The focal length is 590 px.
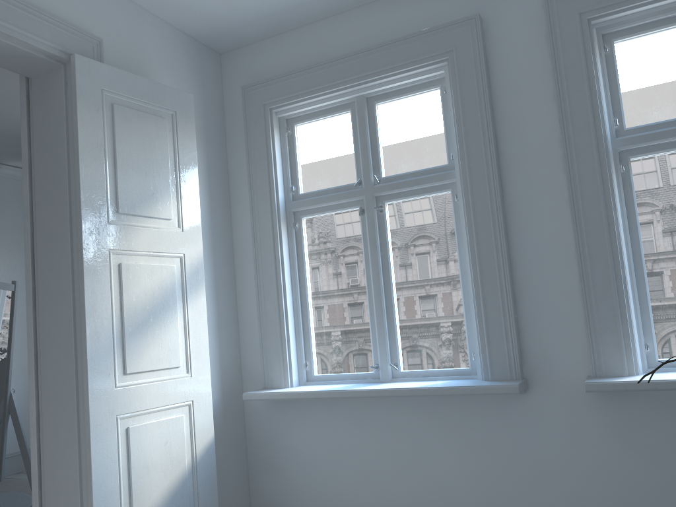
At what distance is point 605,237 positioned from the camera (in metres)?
2.57

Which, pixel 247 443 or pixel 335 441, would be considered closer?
pixel 335 441

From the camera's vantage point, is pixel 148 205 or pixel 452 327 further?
pixel 452 327

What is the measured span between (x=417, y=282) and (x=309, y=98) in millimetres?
1206

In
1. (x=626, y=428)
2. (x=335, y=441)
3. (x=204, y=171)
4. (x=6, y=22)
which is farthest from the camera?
(x=204, y=171)

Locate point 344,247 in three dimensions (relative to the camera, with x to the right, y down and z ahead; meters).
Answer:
(0.04, -0.09, 3.29)

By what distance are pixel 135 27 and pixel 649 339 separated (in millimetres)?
2898

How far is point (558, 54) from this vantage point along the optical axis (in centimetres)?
270

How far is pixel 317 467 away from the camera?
10.5 ft

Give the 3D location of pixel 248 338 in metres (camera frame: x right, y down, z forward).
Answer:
(-0.53, 0.44, 3.45)

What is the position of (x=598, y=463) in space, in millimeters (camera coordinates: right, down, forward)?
(1152, 880, 2589)

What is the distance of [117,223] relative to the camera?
8.61 ft

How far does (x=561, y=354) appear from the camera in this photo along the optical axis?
2681mm

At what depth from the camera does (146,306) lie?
2689 millimetres

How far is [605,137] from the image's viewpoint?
261 centimetres

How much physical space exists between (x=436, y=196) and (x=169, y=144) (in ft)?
4.56

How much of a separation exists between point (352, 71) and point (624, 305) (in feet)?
5.92

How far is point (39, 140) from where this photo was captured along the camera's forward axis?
263cm

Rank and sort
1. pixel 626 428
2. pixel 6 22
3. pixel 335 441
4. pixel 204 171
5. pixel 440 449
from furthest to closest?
pixel 204 171 → pixel 335 441 → pixel 440 449 → pixel 626 428 → pixel 6 22

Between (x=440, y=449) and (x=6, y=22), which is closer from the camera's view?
(x=6, y=22)

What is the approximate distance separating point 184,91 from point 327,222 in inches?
43.0

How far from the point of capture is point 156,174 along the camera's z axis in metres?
2.83

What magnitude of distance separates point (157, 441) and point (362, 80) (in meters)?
2.09
